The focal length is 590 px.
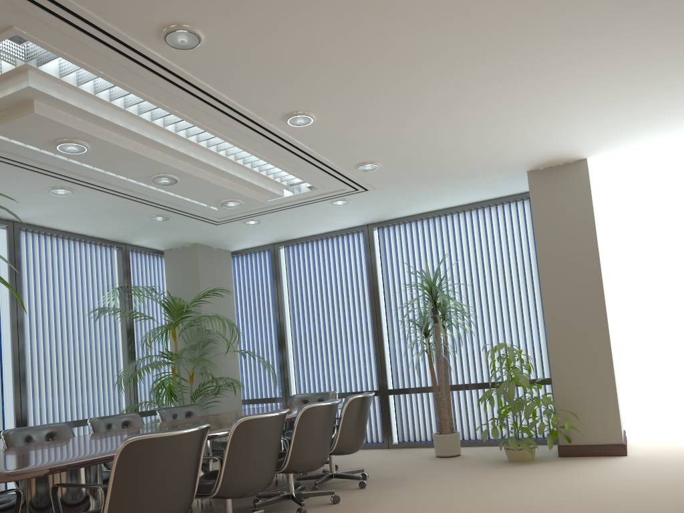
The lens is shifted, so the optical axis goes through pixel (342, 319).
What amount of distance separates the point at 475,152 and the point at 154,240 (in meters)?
4.44

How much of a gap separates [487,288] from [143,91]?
4.88 m

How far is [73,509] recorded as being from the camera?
365 cm

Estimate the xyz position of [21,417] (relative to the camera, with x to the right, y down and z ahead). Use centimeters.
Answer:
(-342, 105, 628)

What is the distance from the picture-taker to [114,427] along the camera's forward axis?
5686 millimetres

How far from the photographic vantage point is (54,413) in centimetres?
682

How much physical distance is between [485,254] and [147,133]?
452 cm

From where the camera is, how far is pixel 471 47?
3.71 metres

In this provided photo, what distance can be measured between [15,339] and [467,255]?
5356 mm

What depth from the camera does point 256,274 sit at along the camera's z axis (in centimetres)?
900

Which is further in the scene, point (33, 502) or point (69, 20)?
point (33, 502)

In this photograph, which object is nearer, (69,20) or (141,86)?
(69,20)

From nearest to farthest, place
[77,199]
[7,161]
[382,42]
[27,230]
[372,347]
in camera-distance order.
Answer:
[382,42], [7,161], [77,199], [27,230], [372,347]

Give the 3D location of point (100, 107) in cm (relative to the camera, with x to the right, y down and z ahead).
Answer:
(-164, -143, 400)

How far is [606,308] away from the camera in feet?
19.7

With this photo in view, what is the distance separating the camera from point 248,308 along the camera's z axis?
29.4 feet

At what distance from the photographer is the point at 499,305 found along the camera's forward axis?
24.1ft

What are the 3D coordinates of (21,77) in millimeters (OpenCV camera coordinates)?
(-1933, -1453, 3547)

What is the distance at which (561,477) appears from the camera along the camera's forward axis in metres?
5.12

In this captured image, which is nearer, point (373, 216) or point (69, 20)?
point (69, 20)

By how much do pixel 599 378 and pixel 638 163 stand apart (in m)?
2.42

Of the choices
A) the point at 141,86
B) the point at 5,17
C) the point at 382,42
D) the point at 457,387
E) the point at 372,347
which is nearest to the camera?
the point at 5,17

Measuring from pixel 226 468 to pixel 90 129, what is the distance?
2.49 metres
